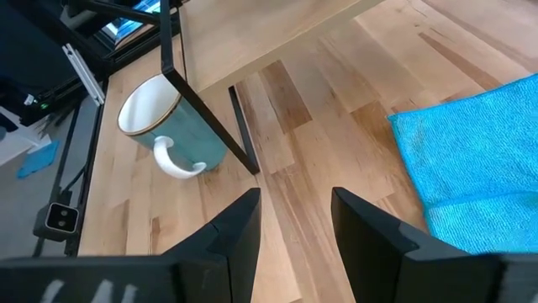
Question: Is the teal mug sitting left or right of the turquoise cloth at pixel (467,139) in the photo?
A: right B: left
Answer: B

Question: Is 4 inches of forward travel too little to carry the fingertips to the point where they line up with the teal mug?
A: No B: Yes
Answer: B

